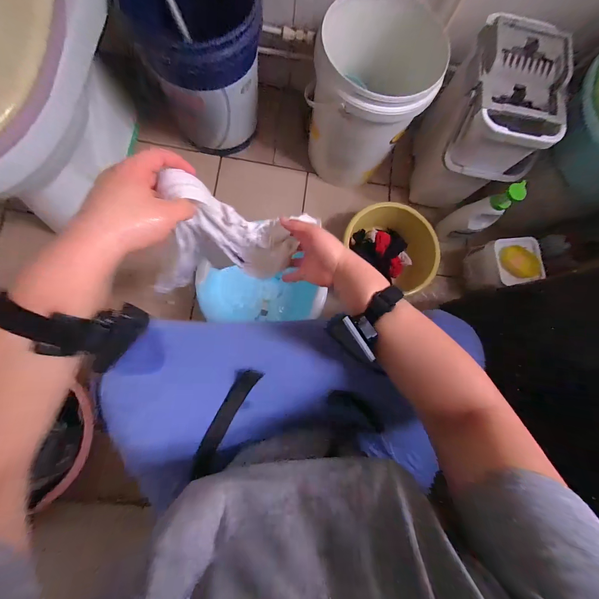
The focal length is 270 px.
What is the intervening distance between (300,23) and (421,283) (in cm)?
84.8

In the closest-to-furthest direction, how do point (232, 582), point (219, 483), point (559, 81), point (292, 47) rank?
1. point (232, 582)
2. point (219, 483)
3. point (559, 81)
4. point (292, 47)

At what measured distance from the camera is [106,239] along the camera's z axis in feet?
0.782

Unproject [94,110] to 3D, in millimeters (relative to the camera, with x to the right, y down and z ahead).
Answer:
(-583, -536, 760)

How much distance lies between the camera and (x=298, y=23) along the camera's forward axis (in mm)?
771

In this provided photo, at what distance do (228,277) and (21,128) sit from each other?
18.88 inches

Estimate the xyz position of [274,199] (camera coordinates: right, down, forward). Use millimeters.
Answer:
(-88, -355, 945)

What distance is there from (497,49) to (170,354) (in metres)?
0.935

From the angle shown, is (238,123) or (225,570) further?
(238,123)

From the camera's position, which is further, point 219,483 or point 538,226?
point 538,226

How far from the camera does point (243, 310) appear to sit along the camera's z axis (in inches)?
31.60

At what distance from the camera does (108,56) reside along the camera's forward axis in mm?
703

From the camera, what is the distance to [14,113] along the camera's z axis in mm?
474

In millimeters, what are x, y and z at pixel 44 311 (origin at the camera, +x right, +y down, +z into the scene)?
(-206, 10, 215)

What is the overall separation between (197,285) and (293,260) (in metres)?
0.361

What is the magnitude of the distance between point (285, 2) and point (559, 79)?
28.88 inches

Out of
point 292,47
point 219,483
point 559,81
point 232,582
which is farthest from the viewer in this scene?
point 292,47

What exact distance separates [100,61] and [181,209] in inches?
30.87

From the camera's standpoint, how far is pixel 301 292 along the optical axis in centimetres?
84.1

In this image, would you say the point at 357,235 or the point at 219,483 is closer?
the point at 219,483

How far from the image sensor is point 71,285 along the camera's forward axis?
0.224 meters

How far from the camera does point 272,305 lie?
2.697 feet

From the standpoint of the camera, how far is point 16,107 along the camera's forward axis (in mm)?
474
